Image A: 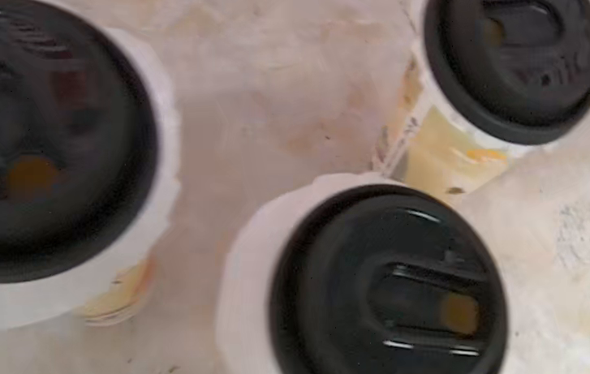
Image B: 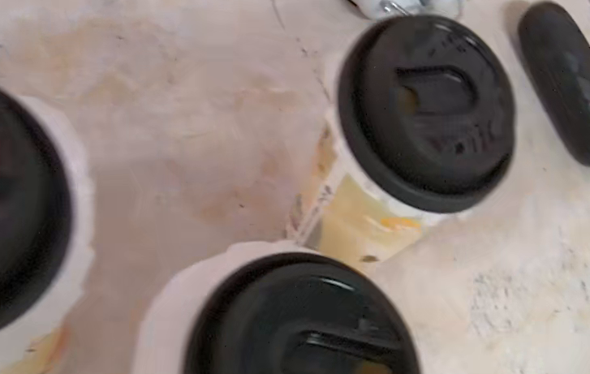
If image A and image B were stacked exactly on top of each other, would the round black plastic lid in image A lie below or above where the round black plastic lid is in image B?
Above.

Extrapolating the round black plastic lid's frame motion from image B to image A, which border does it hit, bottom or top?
Top.

